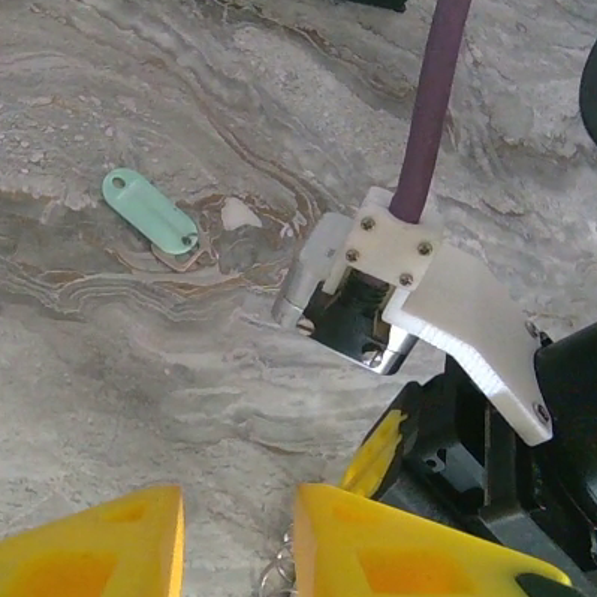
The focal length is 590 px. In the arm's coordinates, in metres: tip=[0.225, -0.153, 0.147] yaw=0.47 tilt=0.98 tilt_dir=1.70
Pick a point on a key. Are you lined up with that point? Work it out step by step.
Key: pixel (150, 211)
Where the gripper would land if it went straight down: (67, 552)
Error right in the picture ≈ 0.018 m
Error up in the picture ≈ 0.139 m
Picture right, in the arm's axes = (cos(yaw), sin(yaw)) = (cos(0.47), sin(0.47)) = (0.892, 0.453)
Picture up, in the arm's axes = (-sin(yaw), cos(yaw)) = (-0.453, 0.892)
Move = error right × picture right + error up × picture up = 0.018 × (0.892, 0.453) + 0.139 × (-0.453, 0.892) = (-0.047, 0.132) m
Goal = tip + move = (0.225, -0.153) + (-0.047, 0.132) = (0.178, -0.021) m
Distance to move = √((-0.047)² + 0.132²) = 0.140 m
Lined up (within 0.02 m)? 0.140 ≥ 0.02, so no
